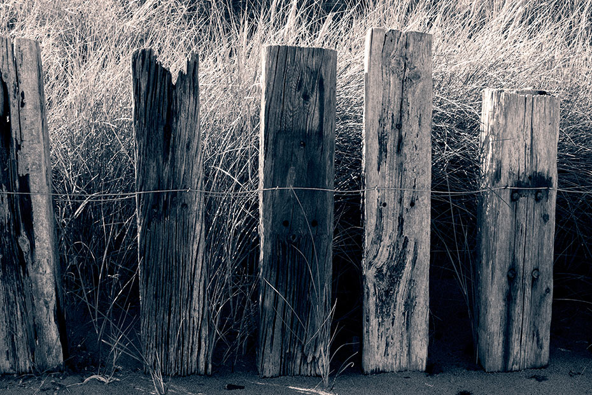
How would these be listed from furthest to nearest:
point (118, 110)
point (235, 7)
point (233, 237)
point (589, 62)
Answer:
1. point (235, 7)
2. point (589, 62)
3. point (118, 110)
4. point (233, 237)

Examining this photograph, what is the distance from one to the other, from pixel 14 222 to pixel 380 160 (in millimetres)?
1430

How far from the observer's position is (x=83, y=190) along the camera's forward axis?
2.71 m

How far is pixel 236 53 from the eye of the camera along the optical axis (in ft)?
12.7

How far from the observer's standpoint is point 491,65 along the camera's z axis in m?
3.62

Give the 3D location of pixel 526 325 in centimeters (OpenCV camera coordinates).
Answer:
(97, 54, 233)

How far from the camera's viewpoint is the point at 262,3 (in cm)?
642

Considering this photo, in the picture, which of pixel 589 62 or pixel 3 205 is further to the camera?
pixel 589 62

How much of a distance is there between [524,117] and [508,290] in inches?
28.3

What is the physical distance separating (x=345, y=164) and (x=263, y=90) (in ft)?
2.67

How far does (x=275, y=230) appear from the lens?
216 cm

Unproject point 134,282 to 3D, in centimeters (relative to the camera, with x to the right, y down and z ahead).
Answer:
(-82, 43, 279)

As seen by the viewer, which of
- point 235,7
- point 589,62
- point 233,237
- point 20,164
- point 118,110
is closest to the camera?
point 20,164

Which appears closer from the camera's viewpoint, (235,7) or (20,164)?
(20,164)

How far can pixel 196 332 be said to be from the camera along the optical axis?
2207 millimetres

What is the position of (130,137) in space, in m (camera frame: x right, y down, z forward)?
(-0.86, -0.31, 2.87)

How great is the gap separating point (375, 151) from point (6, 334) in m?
1.62

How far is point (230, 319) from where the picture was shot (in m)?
2.55

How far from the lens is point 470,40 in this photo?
13.1ft

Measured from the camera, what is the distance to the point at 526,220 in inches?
90.0

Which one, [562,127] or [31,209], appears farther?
[562,127]

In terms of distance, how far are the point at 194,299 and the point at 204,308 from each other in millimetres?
56

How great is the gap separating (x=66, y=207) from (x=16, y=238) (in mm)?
592
